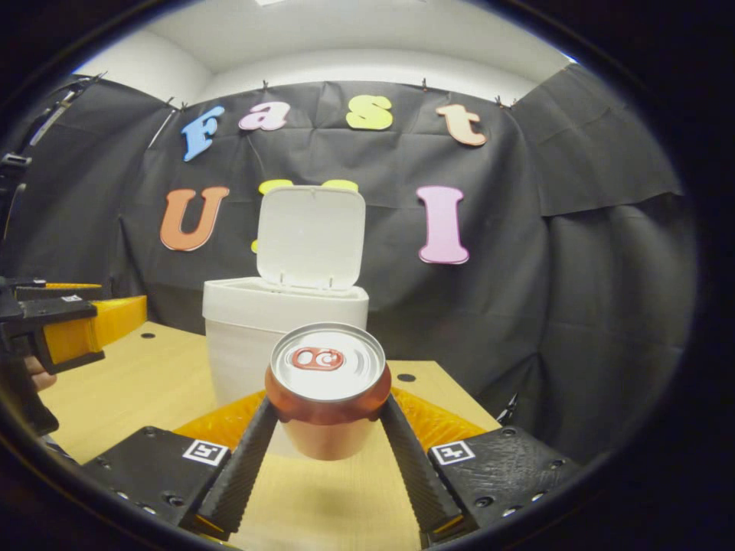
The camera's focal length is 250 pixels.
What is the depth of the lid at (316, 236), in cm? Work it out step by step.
Actual span ~ 18.8 cm
Edge pixels: (258, 232), (363, 241)
Apparent span = sqrt((363 - 258)**2 + (241 - 232)**2) = 105 px
Depth = focal length * actual span / apparent span = 250 * 18.8 / 105 = 44.8 cm
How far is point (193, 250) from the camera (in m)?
0.816
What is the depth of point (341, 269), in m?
0.427
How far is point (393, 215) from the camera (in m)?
0.750
